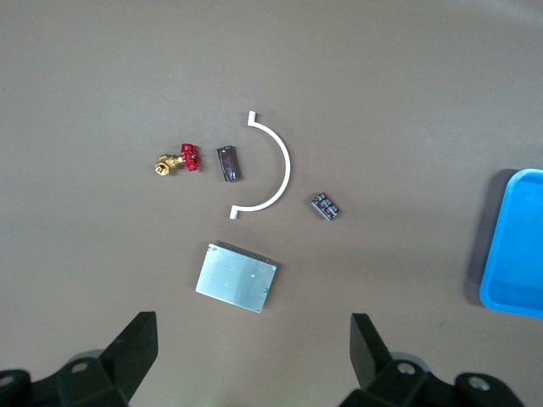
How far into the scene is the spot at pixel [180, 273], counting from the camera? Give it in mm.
Around 656 mm
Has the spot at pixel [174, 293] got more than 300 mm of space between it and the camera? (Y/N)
Y
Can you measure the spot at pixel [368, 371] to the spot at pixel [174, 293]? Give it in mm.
Around 602 mm
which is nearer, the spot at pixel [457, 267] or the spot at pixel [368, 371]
The spot at pixel [368, 371]
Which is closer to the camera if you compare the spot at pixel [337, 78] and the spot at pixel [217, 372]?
The spot at pixel [337, 78]
